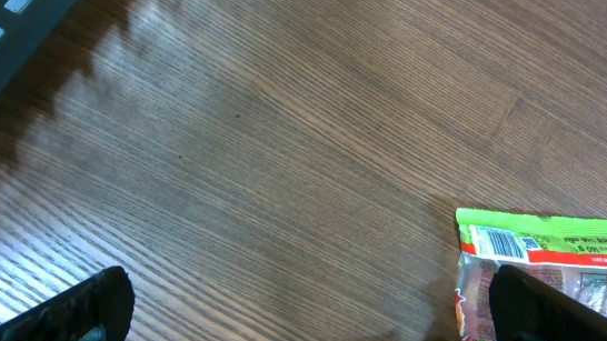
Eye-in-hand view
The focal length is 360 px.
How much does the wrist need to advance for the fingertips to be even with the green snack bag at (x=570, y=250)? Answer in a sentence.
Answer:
It's 13.7 centimetres.
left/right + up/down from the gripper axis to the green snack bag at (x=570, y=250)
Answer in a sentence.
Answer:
Move 19.0 centimetres right and 10.4 centimetres down.
